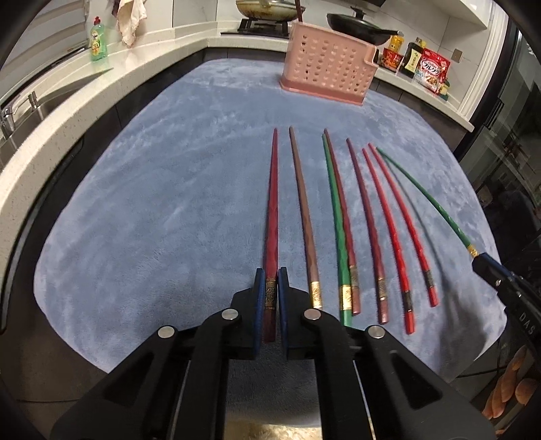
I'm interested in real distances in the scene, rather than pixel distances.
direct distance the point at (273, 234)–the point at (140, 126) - 245 mm
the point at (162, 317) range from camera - 119 mm
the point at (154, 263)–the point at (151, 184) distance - 83 mm
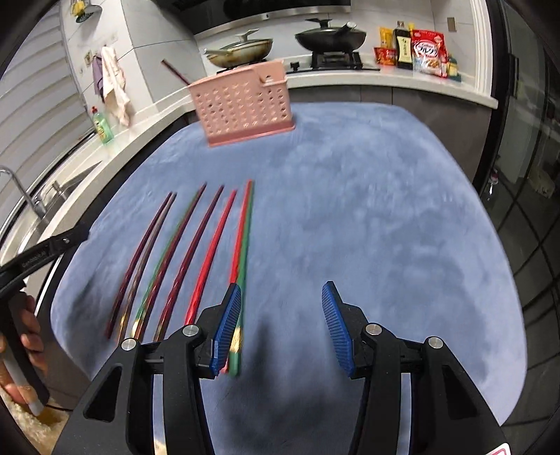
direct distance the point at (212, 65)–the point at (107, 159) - 1009 mm
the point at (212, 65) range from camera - 1006 mm
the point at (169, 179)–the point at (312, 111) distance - 362 mm
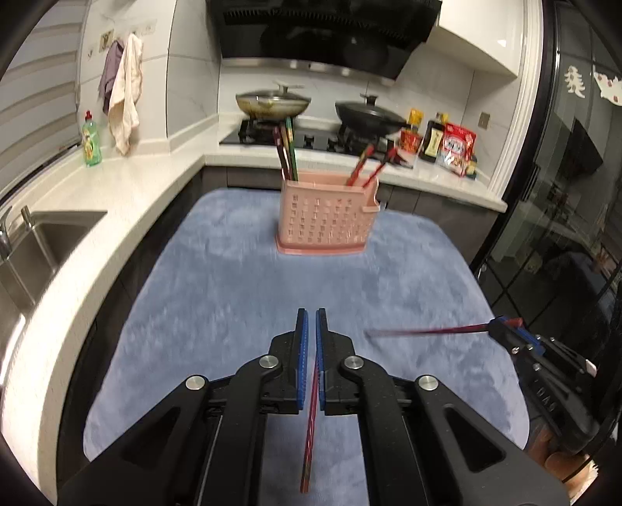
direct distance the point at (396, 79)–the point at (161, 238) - 1263 mm
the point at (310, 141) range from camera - 843 mm
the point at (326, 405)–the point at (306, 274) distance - 360 mm
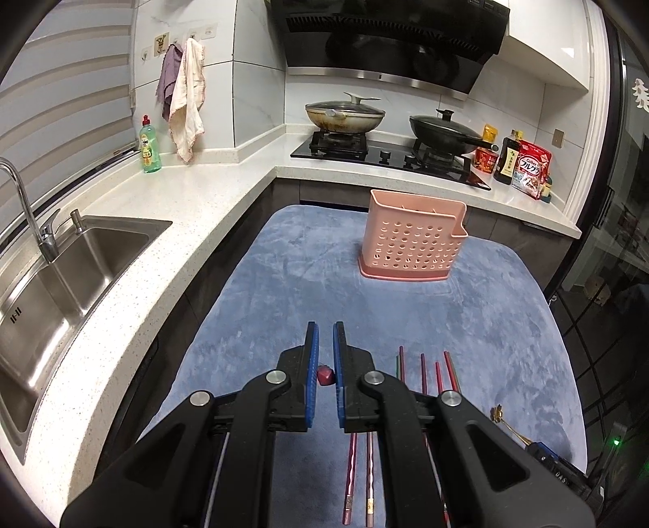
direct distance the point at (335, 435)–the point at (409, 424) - 244 mm
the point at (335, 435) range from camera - 239 mm
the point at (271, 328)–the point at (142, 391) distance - 224 mm
